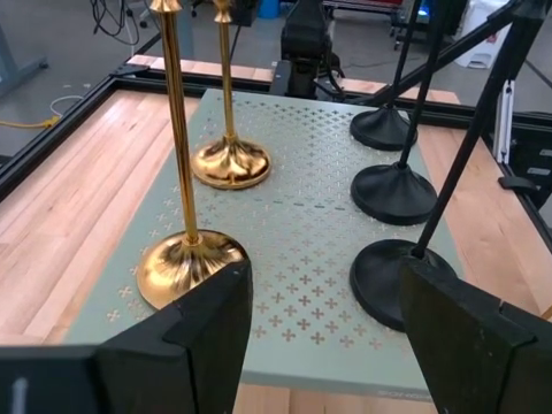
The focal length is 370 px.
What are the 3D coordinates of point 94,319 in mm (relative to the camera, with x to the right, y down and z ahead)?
(-99, 61, 206)

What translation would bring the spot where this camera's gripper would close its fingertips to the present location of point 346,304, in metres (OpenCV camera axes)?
(0.028, 0.039, 0.117)

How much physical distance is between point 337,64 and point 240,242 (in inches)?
27.07

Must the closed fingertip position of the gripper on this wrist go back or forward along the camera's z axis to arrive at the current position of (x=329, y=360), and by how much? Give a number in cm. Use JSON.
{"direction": "forward", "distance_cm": 9.0}

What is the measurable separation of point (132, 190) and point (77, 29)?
138.08 inches

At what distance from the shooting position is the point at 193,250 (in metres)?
0.225

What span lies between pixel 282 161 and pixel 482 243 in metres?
0.321

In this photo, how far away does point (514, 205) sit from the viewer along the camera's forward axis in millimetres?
548

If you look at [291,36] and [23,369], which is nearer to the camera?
[23,369]

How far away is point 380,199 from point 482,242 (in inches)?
11.26

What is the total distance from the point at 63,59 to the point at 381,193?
10.643 ft

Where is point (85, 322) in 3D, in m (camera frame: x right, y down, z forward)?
(-0.103, 0.062, 0.204)

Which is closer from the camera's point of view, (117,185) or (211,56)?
(117,185)

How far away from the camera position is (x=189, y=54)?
2269 mm

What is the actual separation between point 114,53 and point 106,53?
0.193ft

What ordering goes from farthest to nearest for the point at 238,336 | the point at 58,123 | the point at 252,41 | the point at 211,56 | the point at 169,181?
1. the point at 252,41
2. the point at 211,56
3. the point at 58,123
4. the point at 169,181
5. the point at 238,336

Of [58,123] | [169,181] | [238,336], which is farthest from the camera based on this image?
[58,123]

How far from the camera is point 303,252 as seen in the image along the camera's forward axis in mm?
256

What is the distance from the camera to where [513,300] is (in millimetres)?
415

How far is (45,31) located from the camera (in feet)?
10.539

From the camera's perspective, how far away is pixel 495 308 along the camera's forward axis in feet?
0.226

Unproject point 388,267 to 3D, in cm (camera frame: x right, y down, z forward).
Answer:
(7.1, 3.8, 23.2)

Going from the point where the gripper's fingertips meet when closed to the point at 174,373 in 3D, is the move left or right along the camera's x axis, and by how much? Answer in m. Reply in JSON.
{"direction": "left", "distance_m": 0.030}

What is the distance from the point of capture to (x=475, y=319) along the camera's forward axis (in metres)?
0.066

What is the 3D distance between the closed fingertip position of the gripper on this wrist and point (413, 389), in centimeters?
12.2

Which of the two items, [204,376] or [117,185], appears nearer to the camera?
[204,376]

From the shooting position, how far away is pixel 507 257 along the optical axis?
1.528 feet
